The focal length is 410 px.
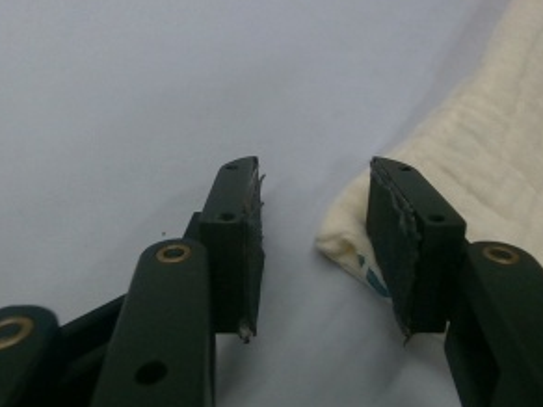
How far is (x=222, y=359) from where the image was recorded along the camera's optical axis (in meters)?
0.10

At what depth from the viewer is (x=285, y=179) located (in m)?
0.12

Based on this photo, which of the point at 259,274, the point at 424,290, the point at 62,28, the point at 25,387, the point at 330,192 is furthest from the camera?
the point at 62,28

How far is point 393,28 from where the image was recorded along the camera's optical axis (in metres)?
0.15

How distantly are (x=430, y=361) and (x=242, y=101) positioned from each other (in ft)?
0.31

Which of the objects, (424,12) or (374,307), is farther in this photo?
(424,12)

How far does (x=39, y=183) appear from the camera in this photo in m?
0.12

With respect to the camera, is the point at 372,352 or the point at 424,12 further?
the point at 424,12

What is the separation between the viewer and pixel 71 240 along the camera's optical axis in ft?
0.36

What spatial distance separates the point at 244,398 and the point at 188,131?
0.08 m

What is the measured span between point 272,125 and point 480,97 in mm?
72

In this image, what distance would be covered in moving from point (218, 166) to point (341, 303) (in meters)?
0.05

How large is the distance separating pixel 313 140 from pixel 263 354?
2.57 inches

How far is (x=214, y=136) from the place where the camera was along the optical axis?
127 mm

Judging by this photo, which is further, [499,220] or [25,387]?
[499,220]

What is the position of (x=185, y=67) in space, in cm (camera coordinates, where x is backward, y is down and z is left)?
(-13.9, -4.7, 3.0)

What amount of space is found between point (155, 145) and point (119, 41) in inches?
1.87

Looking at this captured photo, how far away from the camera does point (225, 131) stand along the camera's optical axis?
0.420ft

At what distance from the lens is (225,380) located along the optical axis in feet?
0.32

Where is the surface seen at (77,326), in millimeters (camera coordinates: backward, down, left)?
(-66, 20, 31)

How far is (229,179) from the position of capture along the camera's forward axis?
9.2 cm

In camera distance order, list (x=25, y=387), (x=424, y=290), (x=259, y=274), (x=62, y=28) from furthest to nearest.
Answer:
(x=62, y=28)
(x=259, y=274)
(x=424, y=290)
(x=25, y=387)

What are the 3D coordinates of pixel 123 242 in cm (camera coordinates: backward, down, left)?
(-11.0, 1.1, 4.0)
